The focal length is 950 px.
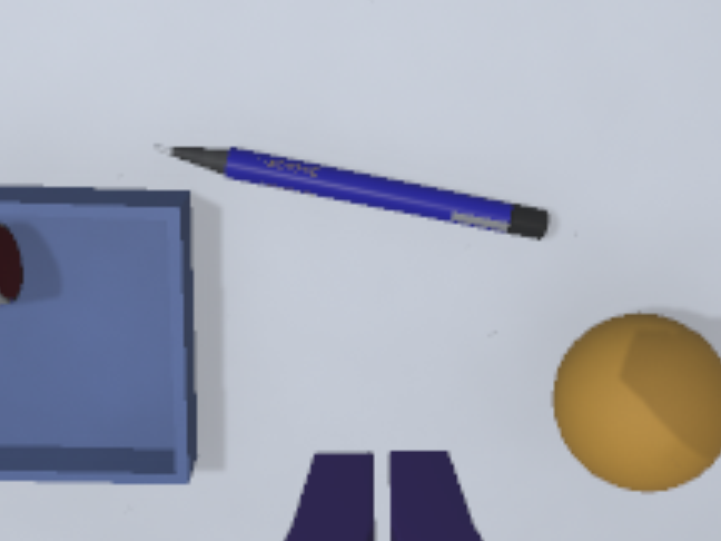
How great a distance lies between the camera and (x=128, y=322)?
12.81 inches

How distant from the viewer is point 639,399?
280 millimetres

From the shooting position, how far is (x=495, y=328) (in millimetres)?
329

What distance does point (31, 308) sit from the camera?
0.324 metres

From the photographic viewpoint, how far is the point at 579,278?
322 mm

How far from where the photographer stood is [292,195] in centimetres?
31.2
